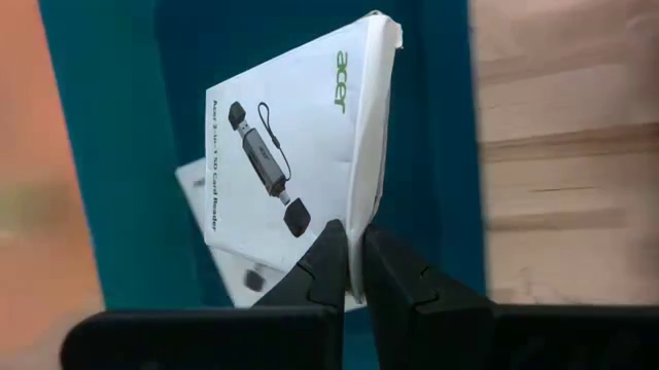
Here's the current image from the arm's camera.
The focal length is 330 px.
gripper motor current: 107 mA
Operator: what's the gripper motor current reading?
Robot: The gripper motor current is 107 mA.
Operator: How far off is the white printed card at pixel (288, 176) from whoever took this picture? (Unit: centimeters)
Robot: 12.9
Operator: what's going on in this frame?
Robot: A black gripper is holding a white Acer SD card reader box above a blue-teal surface, with another white item underneath and wood grain off to the right.
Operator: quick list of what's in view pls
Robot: black gripper, white Acer box, another white item, blue-teal surface, wood surface
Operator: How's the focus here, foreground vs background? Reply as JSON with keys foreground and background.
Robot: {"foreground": "fairly sharp", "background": "blurry"}
